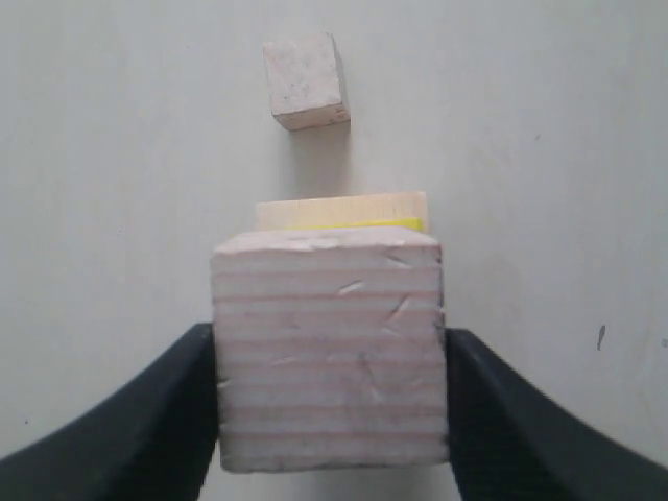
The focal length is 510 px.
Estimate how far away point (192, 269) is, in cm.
32.2
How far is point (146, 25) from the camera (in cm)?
33.4
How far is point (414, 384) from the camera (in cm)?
10.7
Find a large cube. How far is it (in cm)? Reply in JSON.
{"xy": [328, 315], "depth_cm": 10.8}
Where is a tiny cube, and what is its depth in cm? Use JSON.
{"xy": [305, 77], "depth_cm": 27.6}
